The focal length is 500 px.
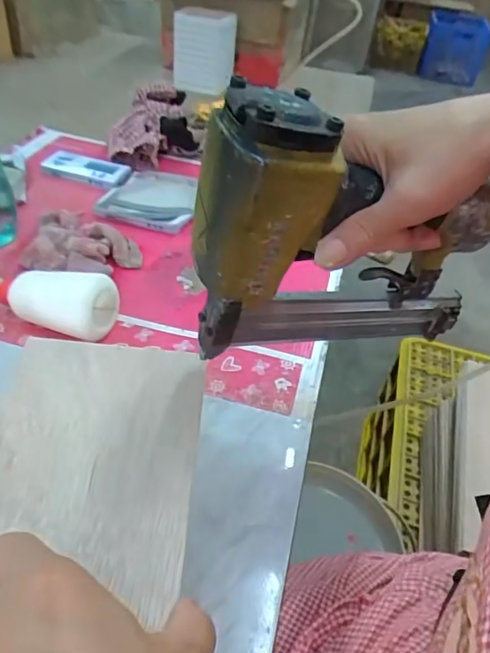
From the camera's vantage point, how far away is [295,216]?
0.245m

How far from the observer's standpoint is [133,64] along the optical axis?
130.0cm

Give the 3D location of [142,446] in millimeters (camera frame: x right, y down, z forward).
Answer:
(-59, 70, 290)

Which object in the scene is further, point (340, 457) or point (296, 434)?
point (340, 457)

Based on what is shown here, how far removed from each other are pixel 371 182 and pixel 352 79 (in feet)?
4.139

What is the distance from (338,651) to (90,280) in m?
0.368

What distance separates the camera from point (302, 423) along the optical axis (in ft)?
1.416

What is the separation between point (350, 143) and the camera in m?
0.273

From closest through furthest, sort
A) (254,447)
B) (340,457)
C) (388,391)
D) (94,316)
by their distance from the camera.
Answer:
(254,447)
(94,316)
(388,391)
(340,457)

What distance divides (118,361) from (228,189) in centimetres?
15.4

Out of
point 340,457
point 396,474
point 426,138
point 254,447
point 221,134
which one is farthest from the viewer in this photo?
point 340,457

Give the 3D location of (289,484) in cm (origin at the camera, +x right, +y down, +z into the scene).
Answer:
(3.5, 12.3, 38.7)

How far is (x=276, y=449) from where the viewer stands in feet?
1.347

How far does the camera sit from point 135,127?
85.6 cm

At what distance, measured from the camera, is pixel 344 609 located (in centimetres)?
35.5

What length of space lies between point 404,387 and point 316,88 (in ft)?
2.716

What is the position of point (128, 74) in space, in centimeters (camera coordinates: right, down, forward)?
(-28.5, -61.7, 122.3)

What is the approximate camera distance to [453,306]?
1.286 feet

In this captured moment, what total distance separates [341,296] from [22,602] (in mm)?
253

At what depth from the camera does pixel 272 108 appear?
0.716ft

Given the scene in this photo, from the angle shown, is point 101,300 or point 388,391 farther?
point 388,391

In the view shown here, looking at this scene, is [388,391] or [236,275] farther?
[388,391]

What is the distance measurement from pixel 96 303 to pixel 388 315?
0.267m
